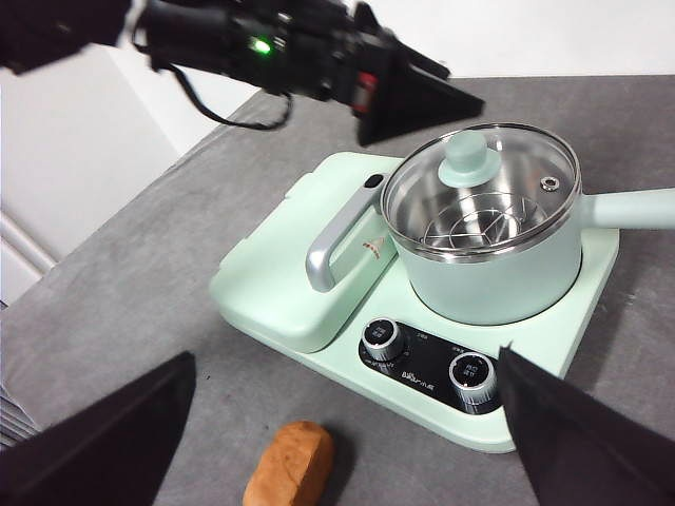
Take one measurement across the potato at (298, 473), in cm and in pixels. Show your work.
Physical size ≈ 6.0 cm
Edges: (262, 455), (325, 487)
Size in pixels = √((325 − 262)² + (487 − 455)²) = 71 px
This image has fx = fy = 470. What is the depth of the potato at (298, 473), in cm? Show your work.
Distance = focal length × physical size ÷ size in pixels = 470 × 6.0 ÷ 71 = 39.7 cm
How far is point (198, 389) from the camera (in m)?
0.538
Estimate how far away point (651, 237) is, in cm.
46.9
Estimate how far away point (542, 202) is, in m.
0.351
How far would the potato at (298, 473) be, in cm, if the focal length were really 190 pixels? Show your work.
Distance = focal length × physical size ÷ size in pixels = 190 × 6.0 ÷ 71 = 16.1 cm
